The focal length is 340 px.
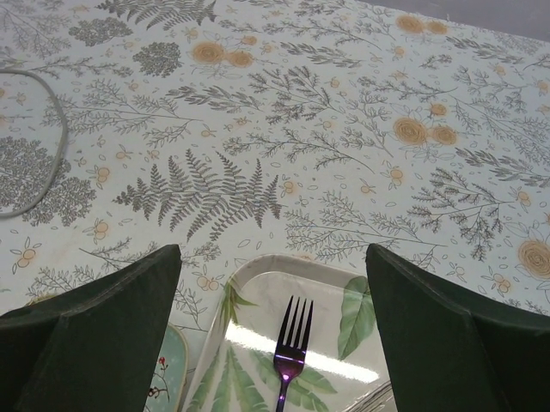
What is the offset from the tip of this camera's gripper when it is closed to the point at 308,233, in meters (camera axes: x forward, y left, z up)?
(0.168, -0.032, -0.003)

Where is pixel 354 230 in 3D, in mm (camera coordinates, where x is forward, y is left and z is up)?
(323, -76, -20)

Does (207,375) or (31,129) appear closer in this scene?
(207,375)

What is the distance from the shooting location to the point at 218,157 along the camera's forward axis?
0.348 meters

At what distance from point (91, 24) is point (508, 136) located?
1.748ft

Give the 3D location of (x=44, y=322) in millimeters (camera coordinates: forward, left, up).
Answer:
(65, 45, -22)

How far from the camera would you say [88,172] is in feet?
1.073

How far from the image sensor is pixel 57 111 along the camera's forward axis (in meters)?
0.358

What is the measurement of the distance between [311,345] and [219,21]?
0.415 m

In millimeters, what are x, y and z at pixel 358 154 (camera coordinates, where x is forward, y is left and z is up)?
(366, -90, 60)

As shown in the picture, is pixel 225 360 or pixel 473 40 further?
pixel 473 40

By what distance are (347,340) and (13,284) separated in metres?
0.277

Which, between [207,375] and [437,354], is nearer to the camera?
[437,354]

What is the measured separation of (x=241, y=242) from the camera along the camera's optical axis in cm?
30.8

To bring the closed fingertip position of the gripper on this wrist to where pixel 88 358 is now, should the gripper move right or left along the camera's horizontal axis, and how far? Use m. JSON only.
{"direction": "left", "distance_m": 0.042}

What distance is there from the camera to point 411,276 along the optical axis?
10.3cm

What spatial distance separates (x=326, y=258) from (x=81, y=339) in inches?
9.86

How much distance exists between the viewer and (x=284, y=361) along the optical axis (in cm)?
25.3

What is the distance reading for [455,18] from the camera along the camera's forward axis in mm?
506

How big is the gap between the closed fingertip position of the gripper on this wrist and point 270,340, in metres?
0.145

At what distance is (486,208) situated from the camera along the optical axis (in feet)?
1.139

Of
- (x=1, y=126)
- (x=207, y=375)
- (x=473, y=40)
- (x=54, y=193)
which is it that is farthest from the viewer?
(x=473, y=40)

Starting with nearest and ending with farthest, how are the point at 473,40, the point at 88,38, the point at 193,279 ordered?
the point at 193,279 → the point at 88,38 → the point at 473,40

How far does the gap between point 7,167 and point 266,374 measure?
30.9cm

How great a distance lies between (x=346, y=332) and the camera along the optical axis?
273 mm

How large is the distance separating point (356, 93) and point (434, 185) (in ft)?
0.474

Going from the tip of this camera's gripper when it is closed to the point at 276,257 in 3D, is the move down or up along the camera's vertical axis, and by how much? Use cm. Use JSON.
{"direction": "down", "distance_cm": 2.2}
